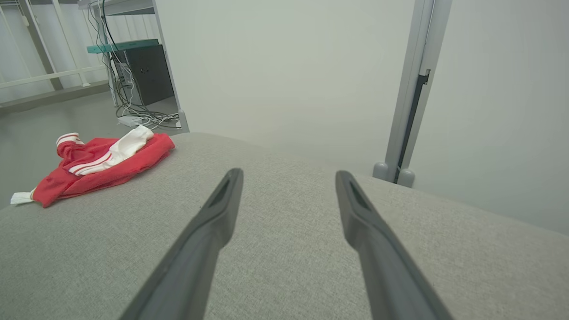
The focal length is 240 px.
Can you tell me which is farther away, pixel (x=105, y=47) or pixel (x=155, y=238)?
Pixel (x=105, y=47)
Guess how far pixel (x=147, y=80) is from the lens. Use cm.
182.7 cm
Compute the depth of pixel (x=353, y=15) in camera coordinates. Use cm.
55.4 cm
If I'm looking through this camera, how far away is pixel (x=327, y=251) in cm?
25.8 cm
